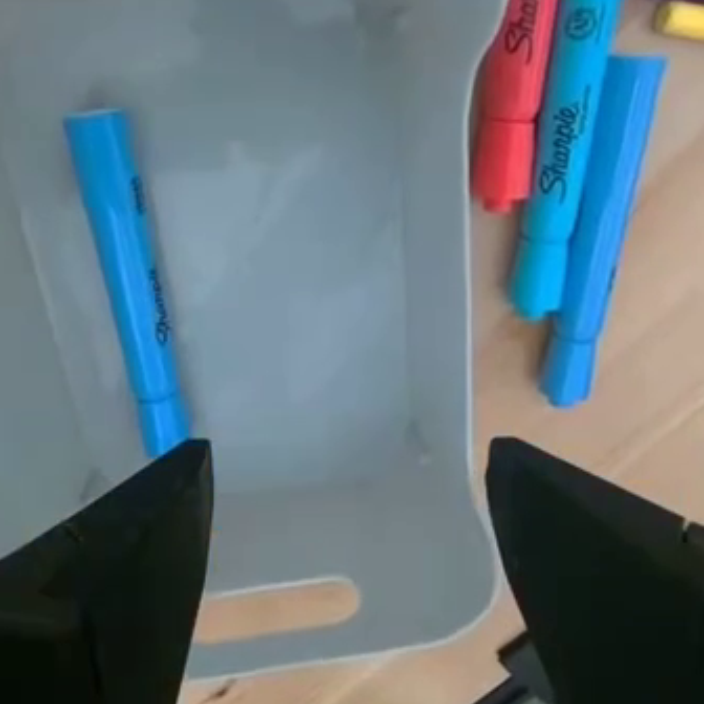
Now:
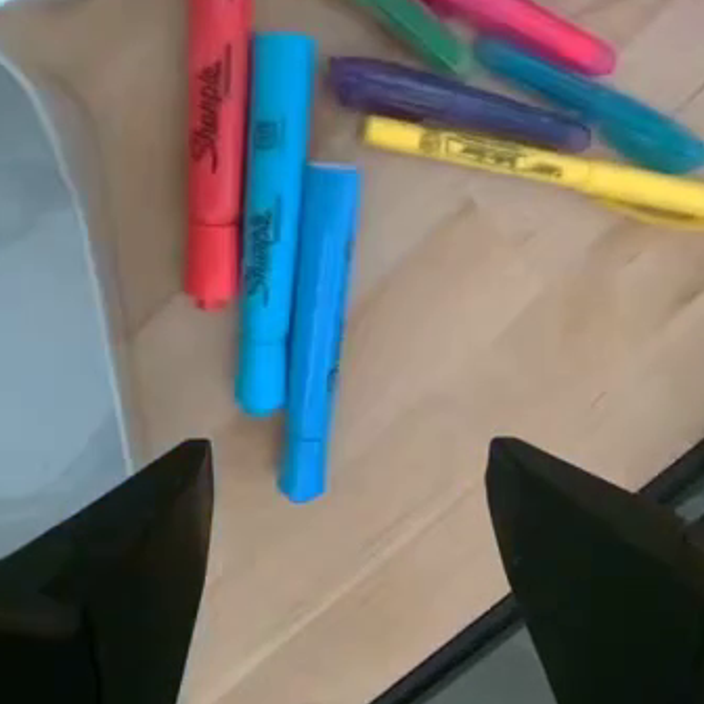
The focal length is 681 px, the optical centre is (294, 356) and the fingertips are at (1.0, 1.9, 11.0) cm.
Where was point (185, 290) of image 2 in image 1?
[473, 191]
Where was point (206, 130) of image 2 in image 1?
[525, 21]
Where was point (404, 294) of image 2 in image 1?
[678, 192]
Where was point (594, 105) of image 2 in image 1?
out of view
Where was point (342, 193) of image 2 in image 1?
[642, 83]
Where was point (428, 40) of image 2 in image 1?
out of view
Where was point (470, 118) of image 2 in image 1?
out of view
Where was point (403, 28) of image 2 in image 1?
out of view
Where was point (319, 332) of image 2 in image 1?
[605, 229]
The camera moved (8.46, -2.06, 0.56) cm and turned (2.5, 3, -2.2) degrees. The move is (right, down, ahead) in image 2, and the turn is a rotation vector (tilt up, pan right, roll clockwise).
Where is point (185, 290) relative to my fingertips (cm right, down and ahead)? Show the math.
In image 1: (473, 191)
Lens distortion: small
Corrected for the turn = (473, 191) rotated by (-2.5, -3, 2.2) degrees = (439, 230)
Disparity in x = 439 - 185 = 254 px
Pixels from centre = 439 - 294 = 145 px
Depth = (focal length * move right - pixels from centre * move ahead) / disparity = (681 * 8.46 - 145 * 0.56) / 254 = (5761.26 - 81.2) / 254 = 5680.06 / 254 = 22.4 cm
Right of the camera = (x - centre x) * depth / focal length = (185 - 294) * 22.4 / 681 = -3.6 cm
Down from the camera = (y - centre y) * depth / focal length = (290 - 356) * 22.4 / 681 = -2.2 cm
Offset = (right, down, depth) - fingertips = (-3.6, -2.2, 22.4) - (1.0, 1.9, 11.0) = (-4.6, -4.1, 11.4) cm
Between the fingers? no
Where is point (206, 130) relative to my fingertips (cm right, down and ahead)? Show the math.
In image 1: (525, 21)
Lens distortion: small
Corrected for the turn = (525, 21) rotated by (-2.5, -3, 2.2) degrees = (493, 70)
Disparity in x = 493 - 206 = 287 px
Pixels from centre = 493 - 294 = 199 px
Depth = (focal length * move right - pixels from centre * move ahead) / disparity = (681 * 8.46 - 199 * 0.56) / 287 = (5761.26 - 111.44) / 287 = 5649.82 / 287 = 19.7 cm
Right of the camera = (x - centre x) * depth / focal length = (206 - 294) * 19.7 / 681 = -2.5 cm
Down from the camera = (y - centre y) * depth / focal length = (130 - 356) * 19.7 / 681 = -6.5 cm
Offset = (right, down, depth) - fingertips = (-2.5, -6.5, 19.7) - (1.0, 1.9, 11.0) = (-3.5, -8.4, 8.7) cm
Between the fingers? no
